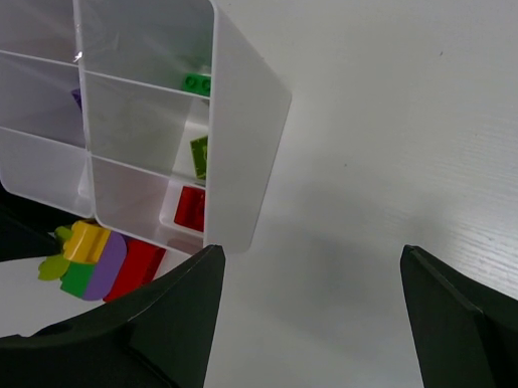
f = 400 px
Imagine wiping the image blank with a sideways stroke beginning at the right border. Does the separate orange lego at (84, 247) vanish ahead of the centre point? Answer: no
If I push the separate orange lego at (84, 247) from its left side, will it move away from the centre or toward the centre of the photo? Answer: toward the centre
